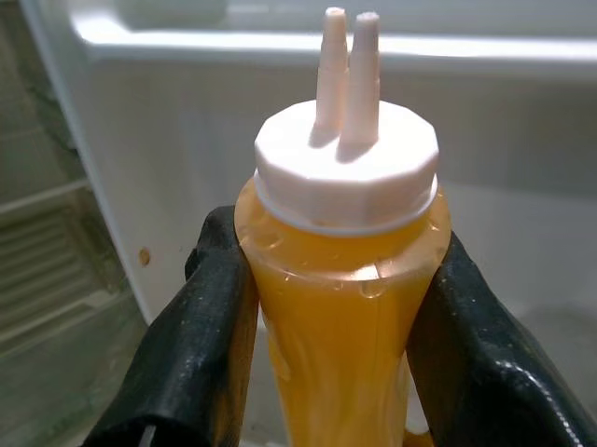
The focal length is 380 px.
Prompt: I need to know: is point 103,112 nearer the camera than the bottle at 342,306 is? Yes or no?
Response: no

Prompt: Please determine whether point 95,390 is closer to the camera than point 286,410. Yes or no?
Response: no

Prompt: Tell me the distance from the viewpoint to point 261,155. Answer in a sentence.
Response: That's 6.6 centimeters.

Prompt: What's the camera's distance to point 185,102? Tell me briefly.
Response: 24.8 centimeters.

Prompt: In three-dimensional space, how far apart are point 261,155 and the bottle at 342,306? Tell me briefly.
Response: Around 3.0 centimeters.

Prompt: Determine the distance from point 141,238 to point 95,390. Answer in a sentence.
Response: It's about 44.2 centimeters.

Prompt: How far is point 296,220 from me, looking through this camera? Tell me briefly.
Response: 6.4 centimeters from the camera.

